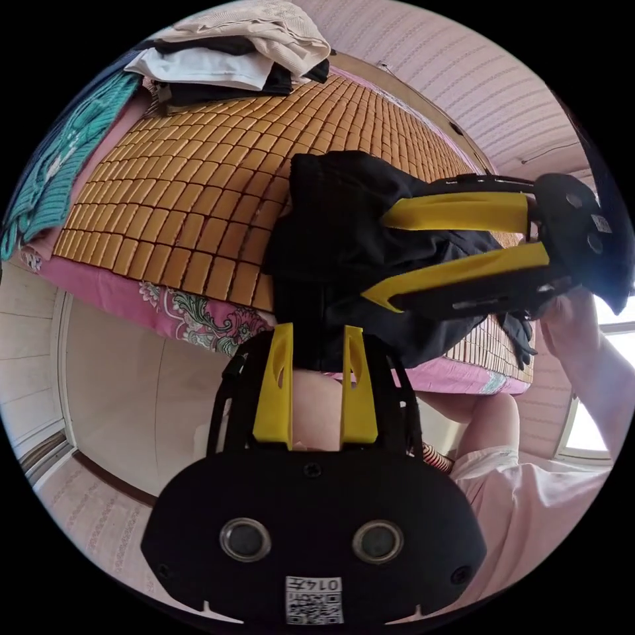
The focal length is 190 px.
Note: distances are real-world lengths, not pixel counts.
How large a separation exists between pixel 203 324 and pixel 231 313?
0.122 feet

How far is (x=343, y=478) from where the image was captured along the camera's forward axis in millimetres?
44

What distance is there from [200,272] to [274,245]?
85 mm

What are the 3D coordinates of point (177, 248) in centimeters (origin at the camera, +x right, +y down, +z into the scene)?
(-15.7, -8.4, 16.1)

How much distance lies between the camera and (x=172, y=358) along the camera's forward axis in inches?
24.73

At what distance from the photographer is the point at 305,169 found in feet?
0.57

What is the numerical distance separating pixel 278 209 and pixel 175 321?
181mm

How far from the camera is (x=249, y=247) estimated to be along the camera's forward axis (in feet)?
0.62

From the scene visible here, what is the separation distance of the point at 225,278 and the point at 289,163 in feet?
0.64

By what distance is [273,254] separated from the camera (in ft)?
0.61

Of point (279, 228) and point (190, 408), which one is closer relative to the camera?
point (279, 228)

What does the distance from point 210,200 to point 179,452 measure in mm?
1001

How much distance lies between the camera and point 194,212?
0.550 ft

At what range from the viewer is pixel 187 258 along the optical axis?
6.49 inches

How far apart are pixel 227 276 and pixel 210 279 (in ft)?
0.06

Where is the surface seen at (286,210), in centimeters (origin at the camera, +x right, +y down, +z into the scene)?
(-4.1, -14.1, 20.4)

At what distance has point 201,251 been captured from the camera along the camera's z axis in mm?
170

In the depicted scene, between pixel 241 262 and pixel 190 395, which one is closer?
pixel 241 262

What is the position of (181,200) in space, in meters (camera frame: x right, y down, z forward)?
(-0.169, -0.151, 0.160)

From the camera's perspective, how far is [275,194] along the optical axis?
0.20 meters
